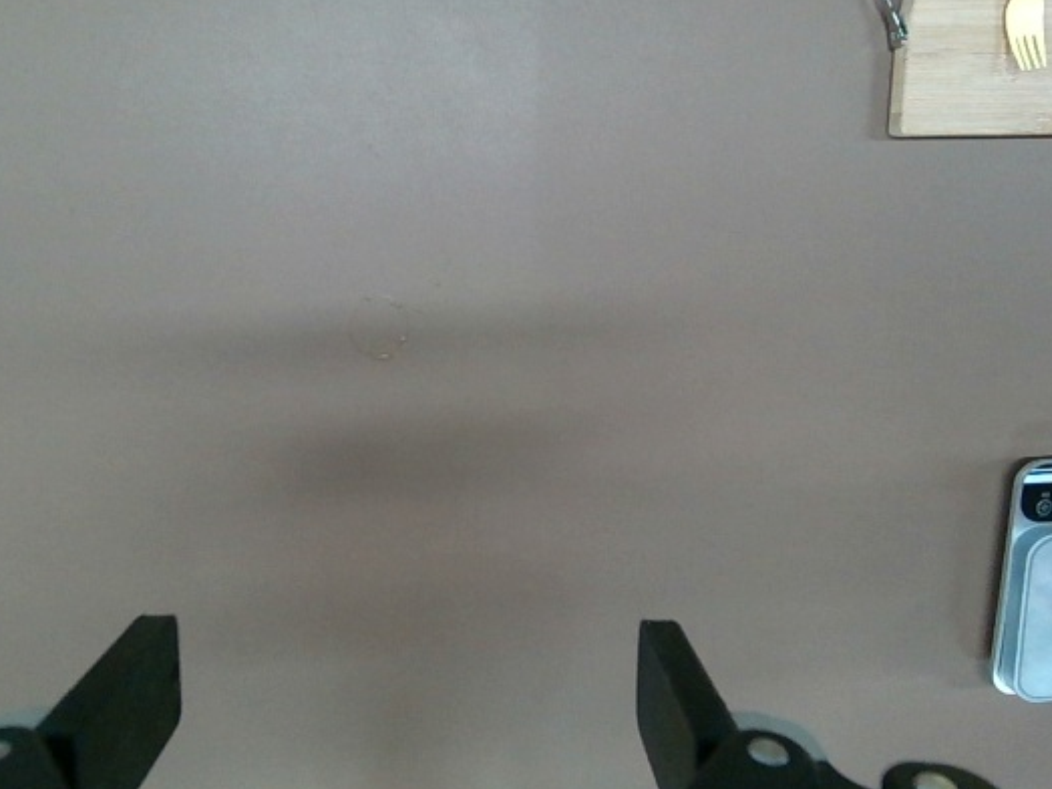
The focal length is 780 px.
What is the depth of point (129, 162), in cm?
51.8
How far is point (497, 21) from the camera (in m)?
0.515
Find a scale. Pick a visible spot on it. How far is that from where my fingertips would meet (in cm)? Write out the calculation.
Where the fingertips would meet: pixel (411, 637), depth ≈ 16.4 cm
Scale: pixel (1042, 624), depth ≈ 60.5 cm
Ahead = object depth - fingertip depth = 60.5 - 16.4 = 44.1 cm
Right of the fingertips ≈ 46.6 cm
Down from the fingertips ≈ 15.9 cm
Straight-line distance = √(ahead² + right² + down²) = √(44.1² + 46.6² + 15.9²) = 66.1 cm
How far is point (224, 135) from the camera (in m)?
0.519
